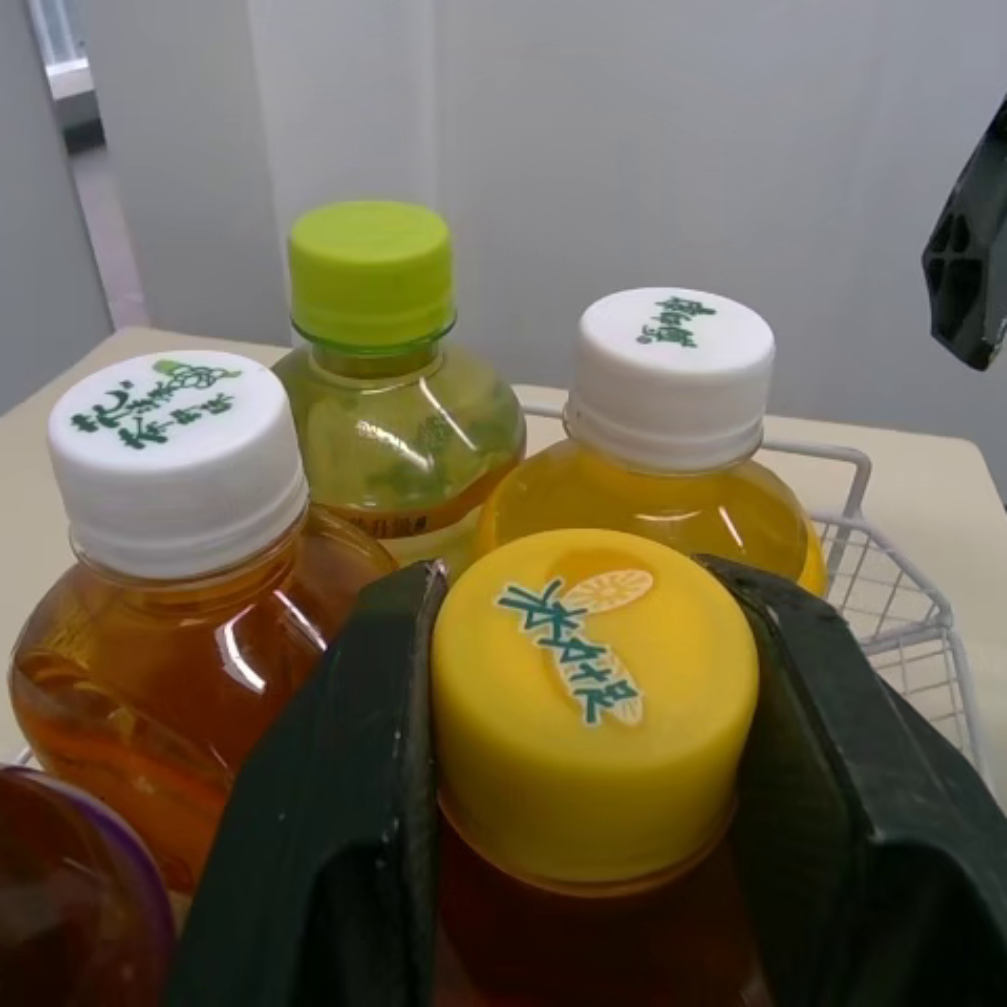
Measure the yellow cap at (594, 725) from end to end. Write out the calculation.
Actual size: about 3.5 cm
Opposite edges: (594, 531), (594, 882)
Size in pixels = 882 - 531 = 351 px
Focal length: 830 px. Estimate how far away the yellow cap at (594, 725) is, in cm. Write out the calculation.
Depth = focal length * actual size / size in pixels = 830 * 3.5 / 351 = 8.3 cm
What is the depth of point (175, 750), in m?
0.11
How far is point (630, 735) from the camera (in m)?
0.07
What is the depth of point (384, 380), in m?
0.16
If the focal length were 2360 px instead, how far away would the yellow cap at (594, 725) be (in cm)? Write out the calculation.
Depth = focal length * actual size / size in pixels = 2360 * 3.5 / 351 = 23.5 cm
